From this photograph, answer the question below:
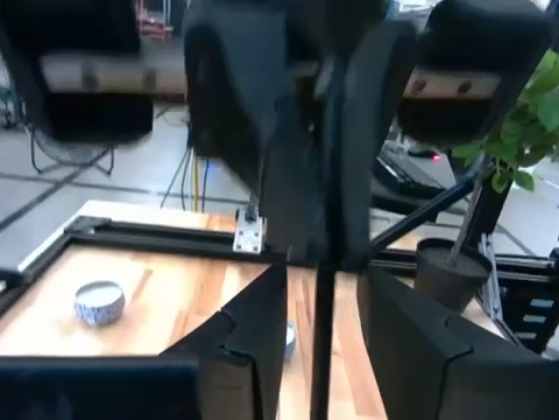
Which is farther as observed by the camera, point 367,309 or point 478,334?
point 367,309

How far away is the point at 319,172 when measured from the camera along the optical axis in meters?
0.10

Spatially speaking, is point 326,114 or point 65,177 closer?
point 326,114

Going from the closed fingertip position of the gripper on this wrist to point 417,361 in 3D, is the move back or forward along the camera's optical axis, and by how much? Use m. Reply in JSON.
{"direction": "back", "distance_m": 0.042}

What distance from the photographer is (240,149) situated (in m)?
0.14

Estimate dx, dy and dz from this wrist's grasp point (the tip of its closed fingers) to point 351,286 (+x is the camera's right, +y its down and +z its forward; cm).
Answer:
(10.7, 10.8, 52.1)

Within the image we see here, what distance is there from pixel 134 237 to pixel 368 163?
62.4 centimetres

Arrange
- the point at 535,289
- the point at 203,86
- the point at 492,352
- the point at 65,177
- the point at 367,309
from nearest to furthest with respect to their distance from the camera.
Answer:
the point at 492,352 → the point at 367,309 → the point at 203,86 → the point at 535,289 → the point at 65,177

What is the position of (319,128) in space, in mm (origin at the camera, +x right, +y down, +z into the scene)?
(11, -22, 104)

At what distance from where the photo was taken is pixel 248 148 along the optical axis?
0.446ft

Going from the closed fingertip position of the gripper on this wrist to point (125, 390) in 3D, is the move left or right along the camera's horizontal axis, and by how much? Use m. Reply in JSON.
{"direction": "left", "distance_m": 0.028}

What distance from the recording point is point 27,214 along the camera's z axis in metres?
2.14

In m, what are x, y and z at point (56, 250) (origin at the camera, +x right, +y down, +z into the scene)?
(-0.348, 0.063, 0.595)

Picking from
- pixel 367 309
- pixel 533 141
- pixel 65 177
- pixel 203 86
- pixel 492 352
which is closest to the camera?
pixel 492 352

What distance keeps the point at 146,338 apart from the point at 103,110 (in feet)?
1.29

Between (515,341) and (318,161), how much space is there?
0.60 m

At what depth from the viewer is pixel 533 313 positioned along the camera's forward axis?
71.3cm

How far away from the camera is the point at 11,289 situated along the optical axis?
50.2 cm

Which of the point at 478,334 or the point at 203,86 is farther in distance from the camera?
the point at 203,86

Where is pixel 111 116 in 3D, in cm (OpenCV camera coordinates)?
(-6.5, -3.6, 14.7)

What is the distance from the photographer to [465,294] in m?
0.56

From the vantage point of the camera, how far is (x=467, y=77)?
5.87 inches

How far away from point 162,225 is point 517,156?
1.886 ft

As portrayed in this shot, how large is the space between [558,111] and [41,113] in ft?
1.50

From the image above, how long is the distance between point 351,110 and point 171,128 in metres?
4.17

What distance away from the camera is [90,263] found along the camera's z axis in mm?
594

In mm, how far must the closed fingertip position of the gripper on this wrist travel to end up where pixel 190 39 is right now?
86
